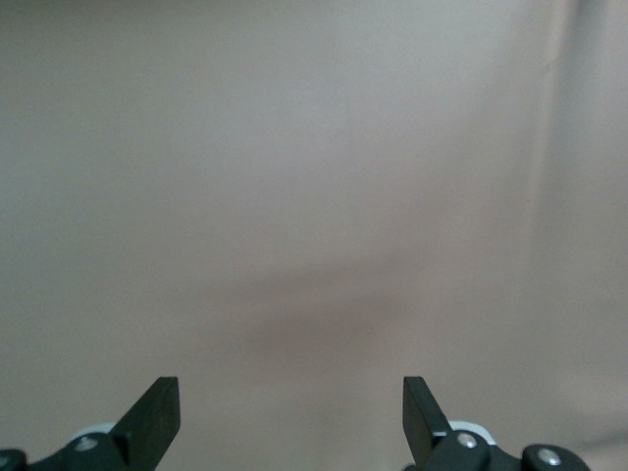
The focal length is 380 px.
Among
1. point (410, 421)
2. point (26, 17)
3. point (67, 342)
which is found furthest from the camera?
point (67, 342)

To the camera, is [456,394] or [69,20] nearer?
[69,20]

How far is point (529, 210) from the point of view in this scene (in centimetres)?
62.5

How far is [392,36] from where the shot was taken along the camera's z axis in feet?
1.867

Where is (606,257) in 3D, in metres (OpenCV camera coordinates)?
(0.493, 0.030, 0.641)

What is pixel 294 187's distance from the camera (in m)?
0.609

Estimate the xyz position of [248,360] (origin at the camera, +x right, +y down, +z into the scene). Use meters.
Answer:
(-0.119, 0.210, 0.659)

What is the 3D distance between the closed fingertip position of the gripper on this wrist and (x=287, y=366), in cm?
52.5

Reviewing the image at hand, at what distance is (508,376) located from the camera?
0.674 metres

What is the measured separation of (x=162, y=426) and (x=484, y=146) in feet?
1.998

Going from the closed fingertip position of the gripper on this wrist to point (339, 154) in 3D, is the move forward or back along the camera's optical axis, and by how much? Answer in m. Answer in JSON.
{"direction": "forward", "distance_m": 0.437}

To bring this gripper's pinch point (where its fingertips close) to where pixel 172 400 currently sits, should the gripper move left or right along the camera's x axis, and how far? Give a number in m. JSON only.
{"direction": "left", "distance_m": 0.048}

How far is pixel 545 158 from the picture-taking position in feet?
2.002

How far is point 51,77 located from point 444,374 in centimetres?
79.5

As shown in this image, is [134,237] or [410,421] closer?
[410,421]

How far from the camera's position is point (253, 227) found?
2.027ft

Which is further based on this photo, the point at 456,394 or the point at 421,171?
the point at 456,394

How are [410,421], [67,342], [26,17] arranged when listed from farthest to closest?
[67,342], [26,17], [410,421]

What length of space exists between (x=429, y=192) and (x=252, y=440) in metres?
0.535

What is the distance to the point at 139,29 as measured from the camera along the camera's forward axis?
55.7 cm

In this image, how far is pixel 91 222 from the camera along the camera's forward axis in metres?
0.605

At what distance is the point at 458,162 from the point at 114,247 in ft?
1.880

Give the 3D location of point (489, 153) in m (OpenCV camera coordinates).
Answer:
(0.276, -0.138, 0.607)

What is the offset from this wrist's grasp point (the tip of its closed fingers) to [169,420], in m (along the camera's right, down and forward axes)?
(-0.048, 0.009, -0.015)

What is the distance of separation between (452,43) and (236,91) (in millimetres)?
336

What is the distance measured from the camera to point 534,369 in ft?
2.207

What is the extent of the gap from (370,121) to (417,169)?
0.352ft
